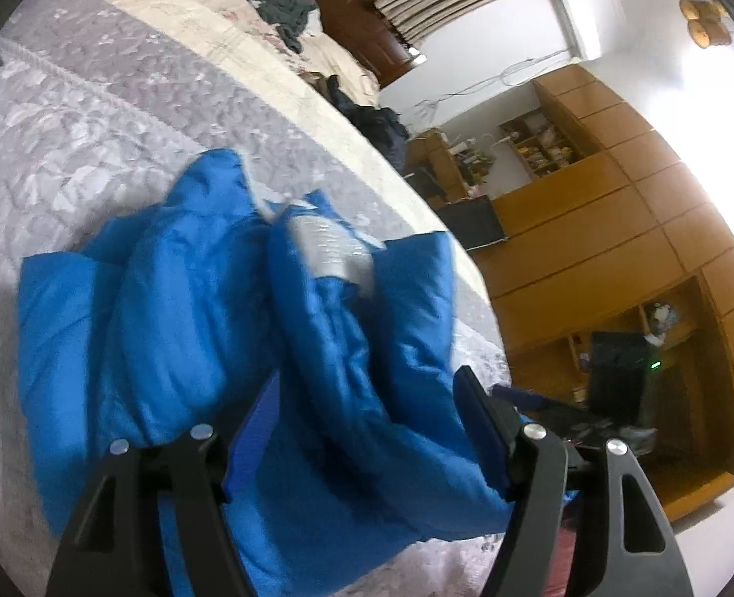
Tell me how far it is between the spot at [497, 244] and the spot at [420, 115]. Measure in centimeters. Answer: 159.3 cm
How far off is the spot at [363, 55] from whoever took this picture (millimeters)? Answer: 1905 mm
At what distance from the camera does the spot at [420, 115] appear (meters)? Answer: 2.577 m
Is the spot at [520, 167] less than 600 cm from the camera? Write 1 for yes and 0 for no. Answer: 1
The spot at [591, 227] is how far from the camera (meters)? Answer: 1.524 m
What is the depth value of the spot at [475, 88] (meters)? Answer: 2.311 m
